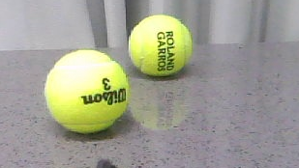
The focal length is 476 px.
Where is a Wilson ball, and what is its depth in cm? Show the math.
Pixel: (87, 92)
Edges: (45, 91), (129, 91)
Span in pixels = 129 - 45 = 84 px
Physical span ~ 6.5 cm
Depth = focal length * physical span / span in pixels = 476 * 6.5 / 84 = 36.8 cm
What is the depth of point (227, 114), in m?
0.408
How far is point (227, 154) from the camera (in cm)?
34.0
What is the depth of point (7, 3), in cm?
62.1
